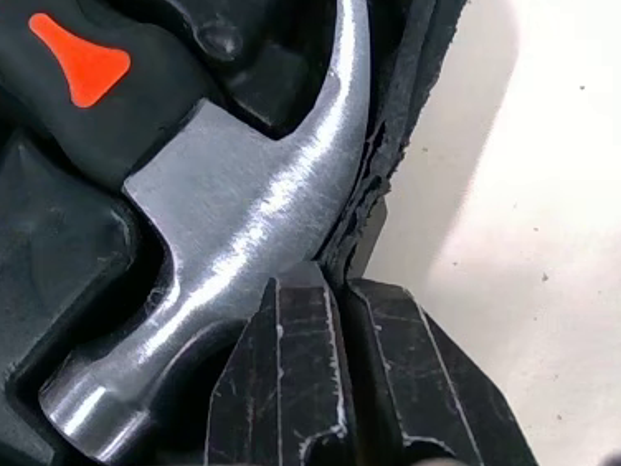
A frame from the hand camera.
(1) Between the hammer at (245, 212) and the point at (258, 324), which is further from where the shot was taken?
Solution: The hammer at (245, 212)
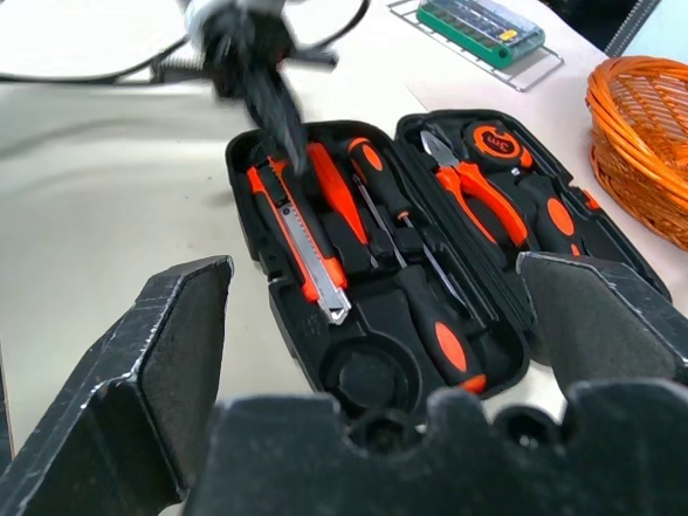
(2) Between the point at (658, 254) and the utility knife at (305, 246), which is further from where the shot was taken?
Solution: The point at (658, 254)
